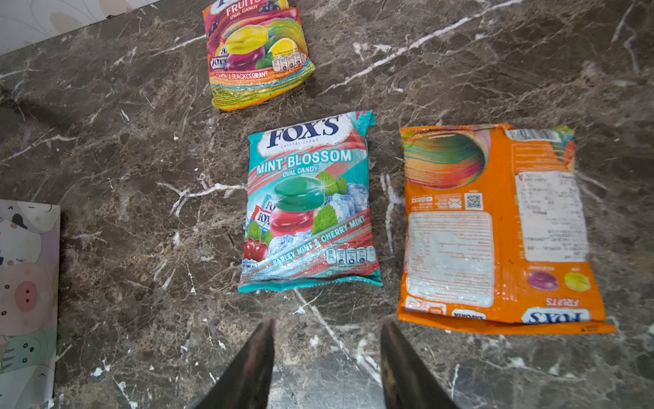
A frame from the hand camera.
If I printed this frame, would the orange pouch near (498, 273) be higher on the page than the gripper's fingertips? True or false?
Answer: true
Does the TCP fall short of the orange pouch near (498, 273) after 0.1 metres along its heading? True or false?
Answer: false
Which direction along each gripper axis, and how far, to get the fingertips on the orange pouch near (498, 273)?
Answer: right by 5 inches, down by 1 inch, forward by 2 inches
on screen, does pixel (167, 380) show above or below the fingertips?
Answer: below
